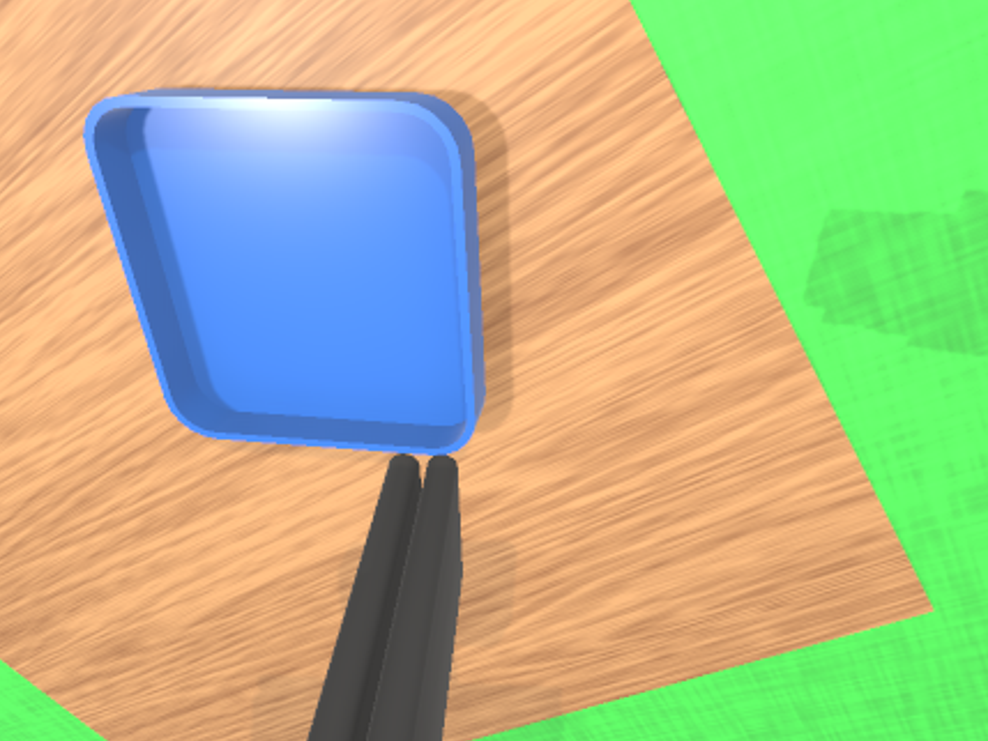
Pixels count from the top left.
How far ahead, along the approach direction, is the tray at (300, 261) from the gripper fingers in centimetres? The axial distance from the jaws to the tray is 11.8 centimeters.
How far forward must the end effector still travel before its fingertips draw level with pixel (788, 362) in centimetres? Depth-wise, along the approach, pixel (788, 362) lies in front of the fingers by 10.2 centimeters.
Exercise: find the lateral displacement from the fingertips to pixel (788, 362). In centimetres, please. Measured sideways from the fingers, the position of pixel (788, 362) is 8.7 centimeters right.
Say whether the tray is left of the gripper. Yes or no? yes
